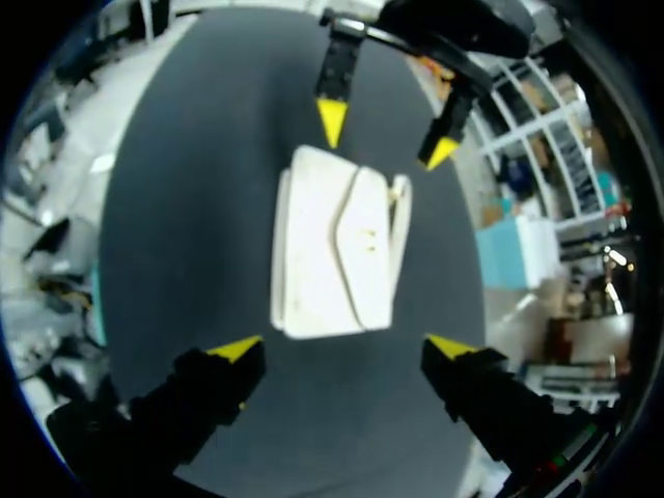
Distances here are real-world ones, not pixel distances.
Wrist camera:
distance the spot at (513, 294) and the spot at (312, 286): About 290.7 centimeters.
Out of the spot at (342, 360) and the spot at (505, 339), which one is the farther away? The spot at (505, 339).
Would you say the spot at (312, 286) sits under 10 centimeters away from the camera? No.
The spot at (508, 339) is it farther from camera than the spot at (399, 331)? Yes.
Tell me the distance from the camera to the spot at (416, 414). About 30.9 centimeters.
